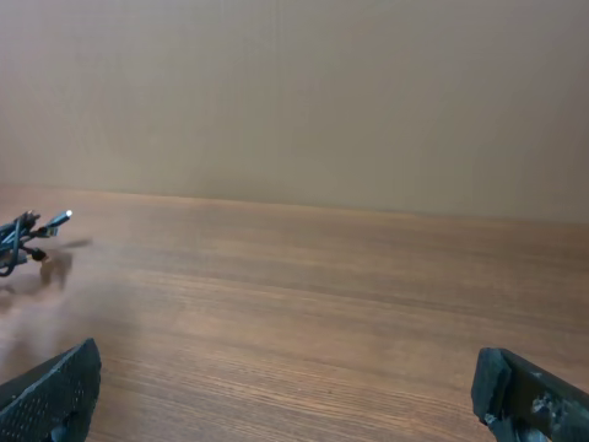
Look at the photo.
far object the surface at 340,162 vs the surface at 151,325: the surface at 340,162
distance camera to the surface at 192,286: 45.7 centimeters
distance camera to the surface at 226,116: 63.5 centimeters
measured depth of the surface at 549,31: 48.1 centimeters
range the surface at 192,286 to the surface at 226,116: 30.1 centimeters
camera depth of the surface at 189,117: 65.1 centimeters
sensor-to-surface at 34,258 distance: 51.1 centimeters
